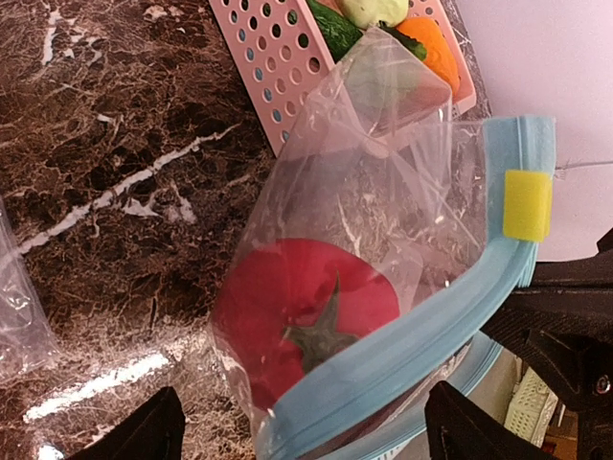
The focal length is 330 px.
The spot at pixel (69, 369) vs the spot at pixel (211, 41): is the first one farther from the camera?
No

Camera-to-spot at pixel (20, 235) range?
Around 12.5 cm

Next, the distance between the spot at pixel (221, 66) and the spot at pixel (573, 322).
Around 22.8 cm

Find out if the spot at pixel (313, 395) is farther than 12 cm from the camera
No

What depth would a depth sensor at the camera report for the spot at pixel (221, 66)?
Around 20.0 cm

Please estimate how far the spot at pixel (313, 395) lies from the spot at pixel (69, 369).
Around 15.1 cm

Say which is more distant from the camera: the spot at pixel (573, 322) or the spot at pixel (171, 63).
The spot at pixel (171, 63)

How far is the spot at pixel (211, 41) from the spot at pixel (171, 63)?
Around 3.6 cm

